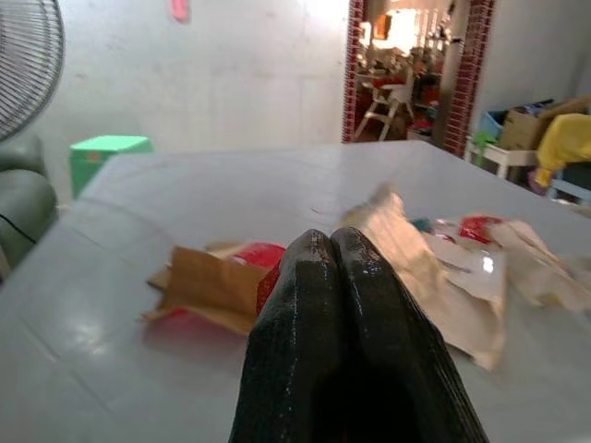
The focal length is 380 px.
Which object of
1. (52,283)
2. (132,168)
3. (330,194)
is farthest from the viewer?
(132,168)

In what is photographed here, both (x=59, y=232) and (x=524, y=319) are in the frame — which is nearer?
(x=524, y=319)

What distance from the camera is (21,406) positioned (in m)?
0.246

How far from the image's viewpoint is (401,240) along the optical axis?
1.128ft

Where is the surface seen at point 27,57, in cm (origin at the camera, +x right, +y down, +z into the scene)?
(-43.0, -25.7, 59.7)

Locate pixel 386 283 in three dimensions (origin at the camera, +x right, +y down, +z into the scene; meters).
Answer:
(0.017, 0.012, 0.069)

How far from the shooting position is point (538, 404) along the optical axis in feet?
0.822

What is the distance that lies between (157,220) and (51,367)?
10.45 inches

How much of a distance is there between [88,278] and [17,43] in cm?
45.1

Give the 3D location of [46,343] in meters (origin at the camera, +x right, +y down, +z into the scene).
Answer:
(-0.200, 0.101, 0.298)

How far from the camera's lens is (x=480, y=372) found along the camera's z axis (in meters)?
0.273

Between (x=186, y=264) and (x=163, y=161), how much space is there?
566 mm

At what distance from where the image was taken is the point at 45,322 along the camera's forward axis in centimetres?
32.1

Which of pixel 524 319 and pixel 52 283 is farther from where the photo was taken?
pixel 52 283

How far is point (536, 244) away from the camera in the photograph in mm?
399

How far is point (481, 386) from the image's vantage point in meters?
0.262

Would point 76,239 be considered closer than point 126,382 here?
No

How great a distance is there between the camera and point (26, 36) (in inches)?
23.06

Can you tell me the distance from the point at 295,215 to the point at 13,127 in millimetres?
499

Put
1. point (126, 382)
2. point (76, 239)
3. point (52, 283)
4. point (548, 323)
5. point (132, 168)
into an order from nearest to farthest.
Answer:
point (126, 382), point (548, 323), point (52, 283), point (76, 239), point (132, 168)

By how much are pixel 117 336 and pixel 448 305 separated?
11.07 inches

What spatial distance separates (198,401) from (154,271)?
0.178 m

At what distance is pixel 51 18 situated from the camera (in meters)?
0.586
